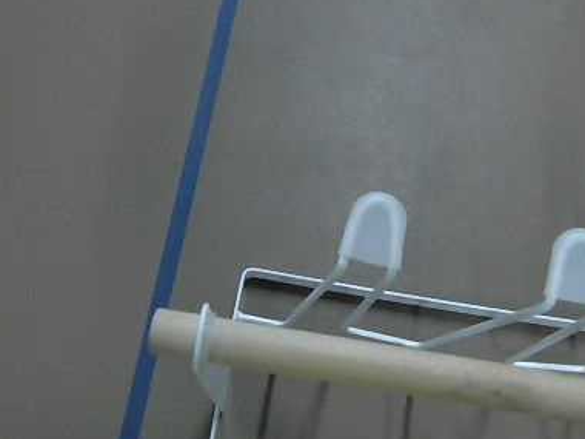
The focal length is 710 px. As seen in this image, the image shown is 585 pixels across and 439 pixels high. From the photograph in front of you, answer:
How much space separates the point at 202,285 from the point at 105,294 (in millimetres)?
52

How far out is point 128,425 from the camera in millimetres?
359

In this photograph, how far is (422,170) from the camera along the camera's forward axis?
1.363 ft

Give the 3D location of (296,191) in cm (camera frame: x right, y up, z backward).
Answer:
(0.2, 1.6, -40.7)

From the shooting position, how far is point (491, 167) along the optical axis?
41.8 centimetres

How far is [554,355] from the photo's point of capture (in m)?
0.381

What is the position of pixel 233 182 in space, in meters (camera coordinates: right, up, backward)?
(-0.034, 0.021, -0.408)

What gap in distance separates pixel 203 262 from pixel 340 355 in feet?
0.654

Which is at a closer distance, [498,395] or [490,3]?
[498,395]

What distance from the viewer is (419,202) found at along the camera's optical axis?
408mm

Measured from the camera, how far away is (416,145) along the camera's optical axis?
0.421 metres

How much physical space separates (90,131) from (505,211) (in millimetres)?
244

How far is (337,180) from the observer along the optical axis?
1.348ft

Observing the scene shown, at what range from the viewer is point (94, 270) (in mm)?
386

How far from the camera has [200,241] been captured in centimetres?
39.5

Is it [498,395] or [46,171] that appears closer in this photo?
[498,395]

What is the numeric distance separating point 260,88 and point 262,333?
0.252 metres

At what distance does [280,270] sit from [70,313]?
11.5cm

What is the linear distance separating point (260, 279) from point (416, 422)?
0.362 ft

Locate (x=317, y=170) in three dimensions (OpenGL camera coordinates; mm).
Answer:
(15, 28, -413)

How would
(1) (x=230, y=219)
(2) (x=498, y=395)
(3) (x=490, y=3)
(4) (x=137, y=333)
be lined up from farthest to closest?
(3) (x=490, y=3) → (1) (x=230, y=219) → (4) (x=137, y=333) → (2) (x=498, y=395)

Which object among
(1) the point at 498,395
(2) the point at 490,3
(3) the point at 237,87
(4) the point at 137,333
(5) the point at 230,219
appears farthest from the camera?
(2) the point at 490,3

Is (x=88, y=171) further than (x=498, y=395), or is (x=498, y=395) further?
(x=88, y=171)
